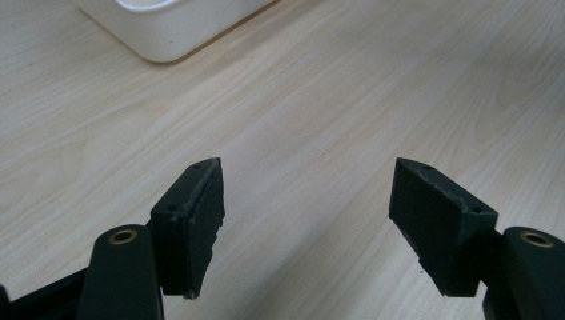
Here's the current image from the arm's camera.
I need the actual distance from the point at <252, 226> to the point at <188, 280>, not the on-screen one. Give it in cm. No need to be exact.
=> About 9 cm
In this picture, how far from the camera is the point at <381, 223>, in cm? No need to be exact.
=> About 16 cm
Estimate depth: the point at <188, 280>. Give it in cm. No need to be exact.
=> About 7 cm
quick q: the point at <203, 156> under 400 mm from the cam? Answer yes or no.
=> Yes
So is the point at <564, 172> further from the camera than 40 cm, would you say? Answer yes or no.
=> No
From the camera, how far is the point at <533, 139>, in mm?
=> About 200 mm
